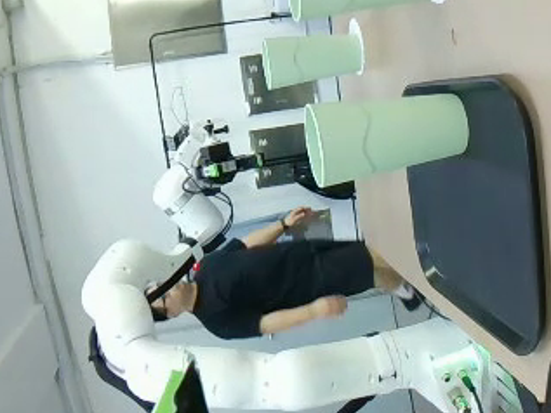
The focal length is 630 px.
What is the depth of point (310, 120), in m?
0.654
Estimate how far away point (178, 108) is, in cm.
415.2
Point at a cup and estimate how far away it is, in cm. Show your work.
Location: (357, 139)
Edge pixels: (381, 102), (392, 168)
Apparent size = sqrt((392 - 381)^2 + (168 - 102)^2) = 67 px
Real size: about 6.8 cm
Distance = focal length * real size / apparent size = 630 * 6.8 / 67 = 63.9 cm
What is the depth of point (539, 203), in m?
0.524
